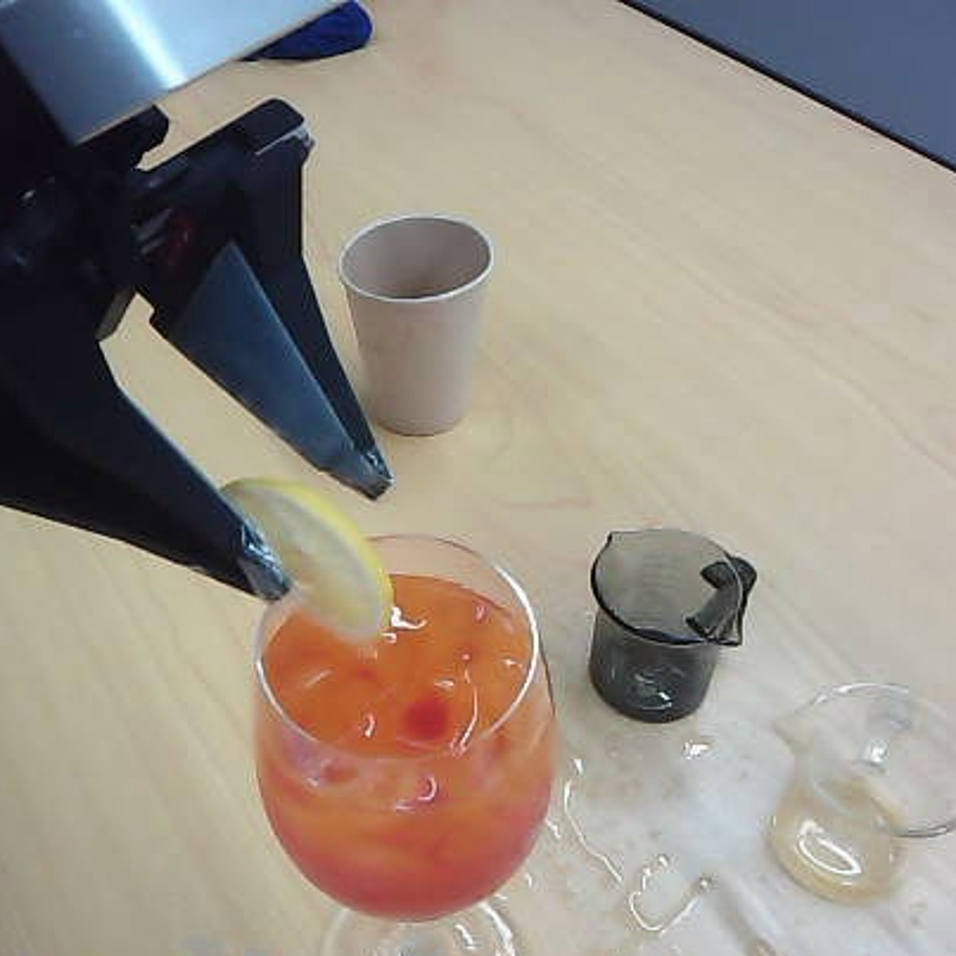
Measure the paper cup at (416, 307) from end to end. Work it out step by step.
Real span ≈ 10.9 cm
Edge pixels: (416, 217), (416, 432)
Span in pixels = 432 - 217 = 215 px
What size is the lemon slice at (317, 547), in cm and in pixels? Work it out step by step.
Real span ≈ 4.5 cm
Edge pixels: (268, 479), (379, 633)
Span in pixels = sqrt((379 - 268)^2 + (633 - 479)^2) = 190 px
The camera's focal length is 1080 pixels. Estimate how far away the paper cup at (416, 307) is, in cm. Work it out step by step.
Depth = focal length * real span / span in pixels = 1080 * 10.9 / 215 = 54.8 cm
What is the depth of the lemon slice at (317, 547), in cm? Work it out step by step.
Depth = focal length * real span / span in pixels = 1080 * 4.5 / 190 = 25.6 cm
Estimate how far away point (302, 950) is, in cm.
40.3
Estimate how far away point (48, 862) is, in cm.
43.6
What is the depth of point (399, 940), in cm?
40.0
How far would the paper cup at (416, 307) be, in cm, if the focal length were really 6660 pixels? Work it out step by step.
Depth = focal length * real span / span in pixels = 6660 * 10.9 / 215 = 337.6 cm
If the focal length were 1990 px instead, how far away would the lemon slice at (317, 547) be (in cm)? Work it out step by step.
Depth = focal length * real span / span in pixels = 1990 * 4.5 / 190 = 47.1 cm
